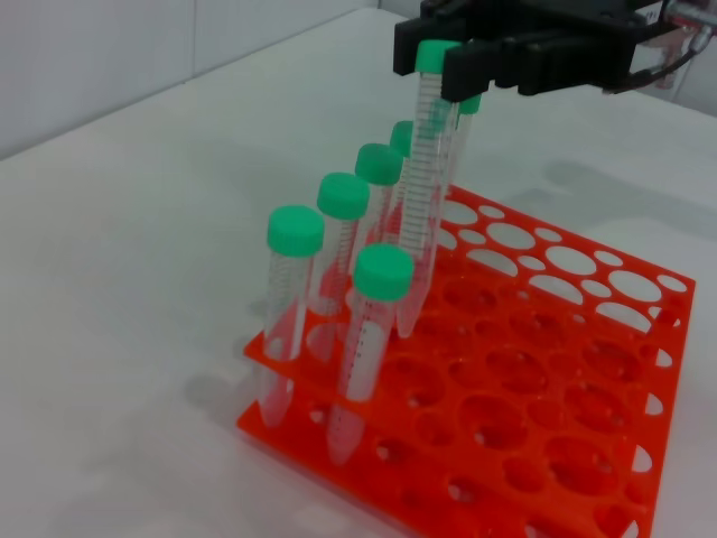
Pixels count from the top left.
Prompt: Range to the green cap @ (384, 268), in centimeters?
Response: roughly 23.7 centimeters

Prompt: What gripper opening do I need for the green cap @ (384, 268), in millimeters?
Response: roughly 20 millimeters

